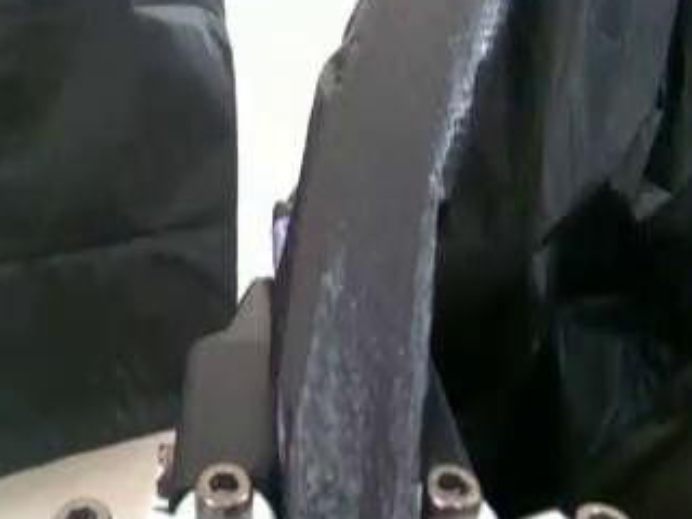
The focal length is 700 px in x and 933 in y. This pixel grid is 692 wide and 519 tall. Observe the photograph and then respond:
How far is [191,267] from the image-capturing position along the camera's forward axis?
1.664 feet

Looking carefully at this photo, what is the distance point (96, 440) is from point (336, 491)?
1.454ft

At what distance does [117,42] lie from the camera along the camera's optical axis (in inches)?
17.14

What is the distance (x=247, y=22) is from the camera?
51.7cm

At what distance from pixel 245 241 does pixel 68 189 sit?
0.164 m

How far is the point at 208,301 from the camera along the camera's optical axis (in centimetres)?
52.2

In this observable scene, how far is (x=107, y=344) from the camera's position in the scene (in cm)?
47.8

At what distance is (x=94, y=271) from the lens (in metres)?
0.461

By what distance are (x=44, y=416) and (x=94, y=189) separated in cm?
12.5

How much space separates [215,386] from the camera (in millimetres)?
109

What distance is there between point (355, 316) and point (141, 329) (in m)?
0.424

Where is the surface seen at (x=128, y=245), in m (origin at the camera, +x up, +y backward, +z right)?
(0.008, -0.473, -0.150)

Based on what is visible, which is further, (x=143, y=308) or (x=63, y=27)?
(x=143, y=308)

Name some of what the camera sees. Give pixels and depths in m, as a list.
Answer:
- bag (351, 344): 0.095 m

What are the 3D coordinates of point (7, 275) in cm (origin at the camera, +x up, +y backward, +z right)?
(-0.7, -42.3, -21.6)

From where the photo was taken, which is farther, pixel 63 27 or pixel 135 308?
pixel 135 308

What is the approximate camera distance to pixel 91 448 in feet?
1.592
